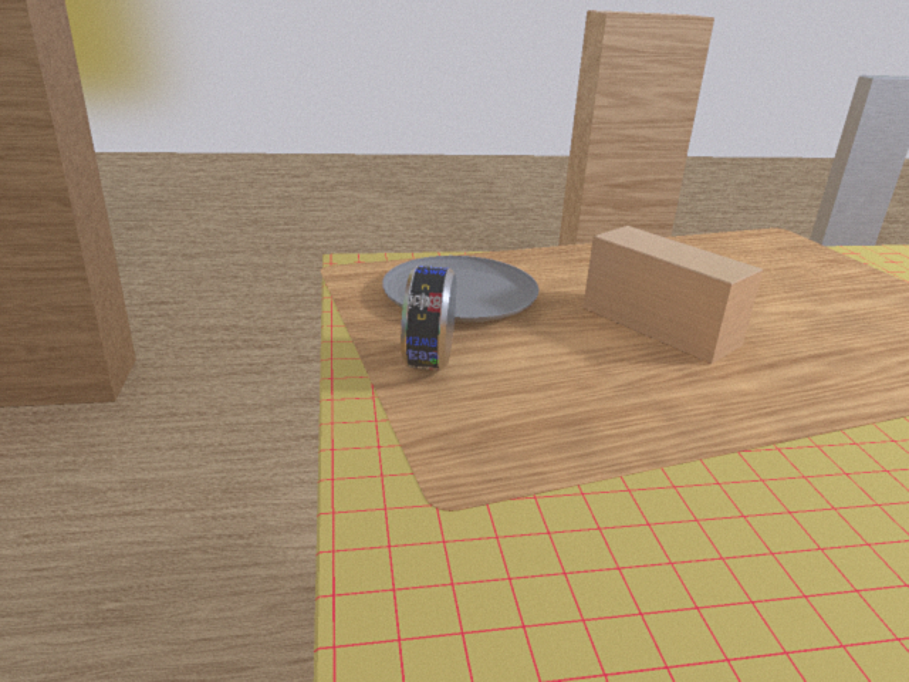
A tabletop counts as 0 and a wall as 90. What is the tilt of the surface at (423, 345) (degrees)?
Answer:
~85°
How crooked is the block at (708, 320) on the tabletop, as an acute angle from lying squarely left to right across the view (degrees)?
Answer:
~48°
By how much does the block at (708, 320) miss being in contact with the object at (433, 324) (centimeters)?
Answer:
~15.8 cm
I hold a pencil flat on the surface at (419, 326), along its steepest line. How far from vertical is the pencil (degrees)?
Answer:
~17°
